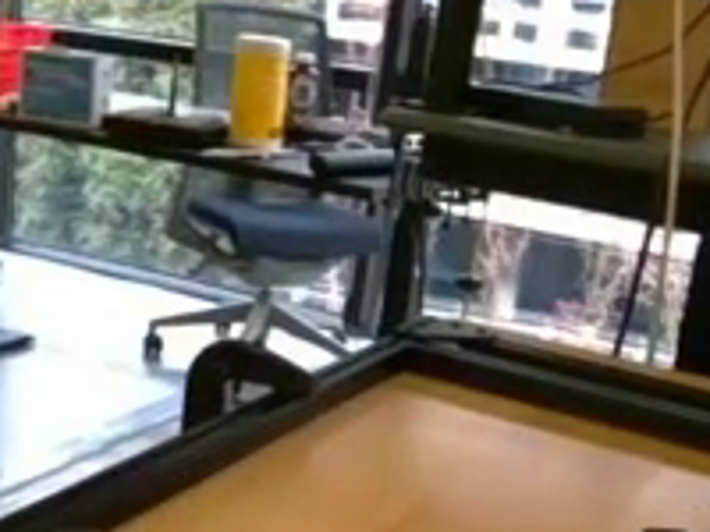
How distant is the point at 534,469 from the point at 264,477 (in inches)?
6.61

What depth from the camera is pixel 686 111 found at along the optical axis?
122.2 centimetres

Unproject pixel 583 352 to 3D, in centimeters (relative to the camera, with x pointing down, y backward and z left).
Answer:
(6.9, -89.7, -17.4)

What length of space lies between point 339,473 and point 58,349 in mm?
2813

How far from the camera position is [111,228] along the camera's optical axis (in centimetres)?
381.2

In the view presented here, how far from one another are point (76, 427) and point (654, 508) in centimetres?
227.9

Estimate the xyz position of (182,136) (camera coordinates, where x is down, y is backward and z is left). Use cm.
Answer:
(-24.8, -226.2, 34.0)

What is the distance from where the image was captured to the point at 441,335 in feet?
2.878

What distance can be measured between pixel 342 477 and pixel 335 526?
0.214 feet

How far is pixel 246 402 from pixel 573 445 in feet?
0.685

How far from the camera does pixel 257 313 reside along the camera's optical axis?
3448 mm

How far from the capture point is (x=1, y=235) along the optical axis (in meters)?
3.952

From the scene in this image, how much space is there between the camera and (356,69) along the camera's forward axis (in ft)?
11.851

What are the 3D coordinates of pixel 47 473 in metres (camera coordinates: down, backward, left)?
(0.460, -2.473, 0.683)

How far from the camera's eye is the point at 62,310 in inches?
142.38

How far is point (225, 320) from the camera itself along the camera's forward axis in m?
3.501

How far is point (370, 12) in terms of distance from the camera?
3583 millimetres
